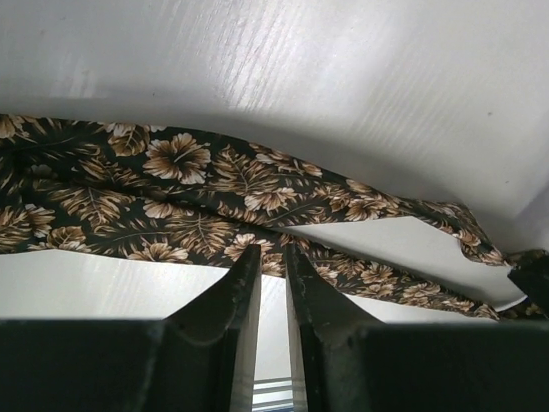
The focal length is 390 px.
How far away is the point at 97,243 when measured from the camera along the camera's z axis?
6.39 inches

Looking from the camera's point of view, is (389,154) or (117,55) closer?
(117,55)

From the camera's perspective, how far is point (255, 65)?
0.134 m

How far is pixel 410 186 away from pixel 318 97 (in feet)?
0.303

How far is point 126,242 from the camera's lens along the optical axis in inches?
6.61

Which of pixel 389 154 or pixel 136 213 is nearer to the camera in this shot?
pixel 136 213

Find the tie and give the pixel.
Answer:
(184, 183)

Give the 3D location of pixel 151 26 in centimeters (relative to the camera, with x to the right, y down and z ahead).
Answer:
(-3.7, -5.5, 11.5)

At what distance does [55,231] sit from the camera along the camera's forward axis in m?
0.151

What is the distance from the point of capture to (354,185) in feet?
0.637

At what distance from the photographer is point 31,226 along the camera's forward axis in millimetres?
145

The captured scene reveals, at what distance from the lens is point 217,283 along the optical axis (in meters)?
0.100

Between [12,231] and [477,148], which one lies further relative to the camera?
[477,148]

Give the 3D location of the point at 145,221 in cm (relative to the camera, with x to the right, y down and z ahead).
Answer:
(-5.6, 0.6, 16.4)

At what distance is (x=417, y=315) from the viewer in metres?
0.345

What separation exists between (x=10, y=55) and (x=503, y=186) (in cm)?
26.7

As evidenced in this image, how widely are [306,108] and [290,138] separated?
0.015m

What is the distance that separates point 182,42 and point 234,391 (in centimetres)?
10.3
